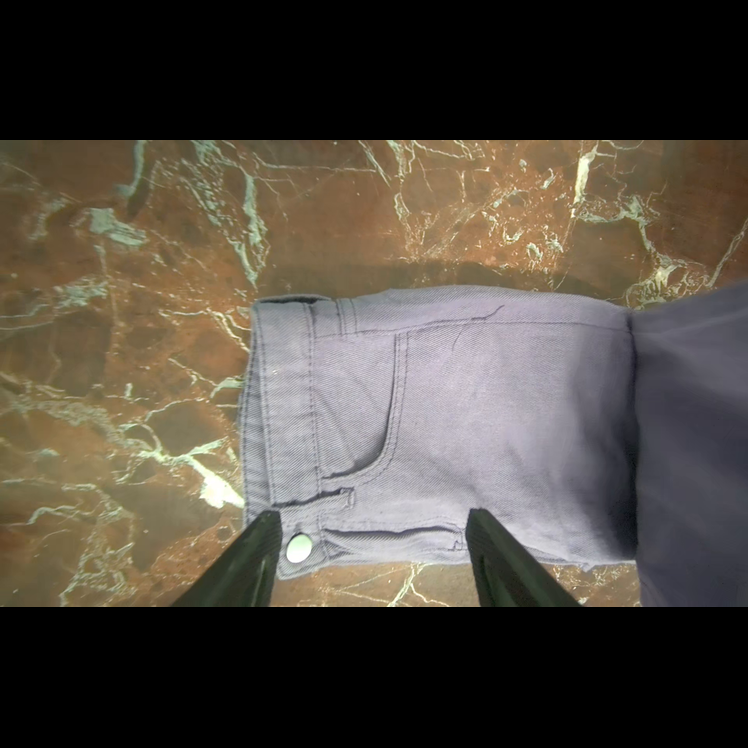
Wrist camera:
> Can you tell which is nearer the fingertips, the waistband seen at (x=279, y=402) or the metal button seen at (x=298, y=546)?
the waistband
